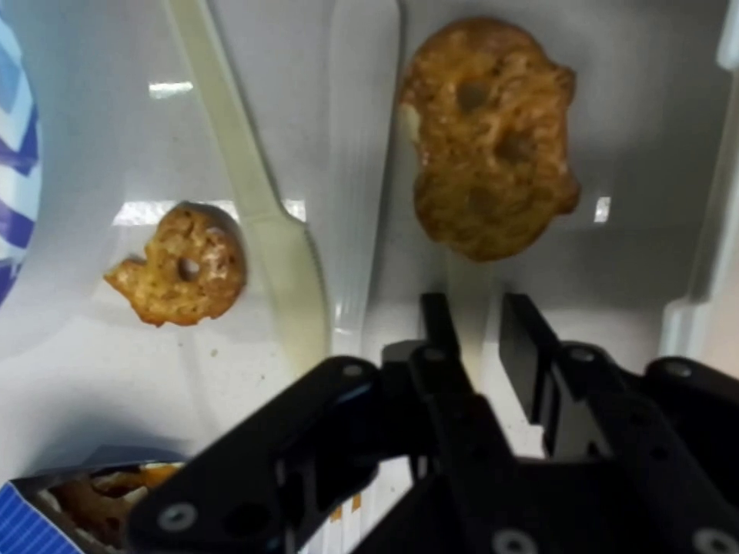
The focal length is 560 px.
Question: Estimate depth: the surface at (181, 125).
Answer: 15.3 centimeters

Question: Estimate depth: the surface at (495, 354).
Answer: 18.0 centimeters

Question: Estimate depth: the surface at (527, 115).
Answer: 13.0 centimeters

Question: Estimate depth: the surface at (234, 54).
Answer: 14.5 centimeters

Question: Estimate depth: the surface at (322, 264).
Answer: 16.8 centimeters

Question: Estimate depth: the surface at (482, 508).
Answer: 7.4 centimeters

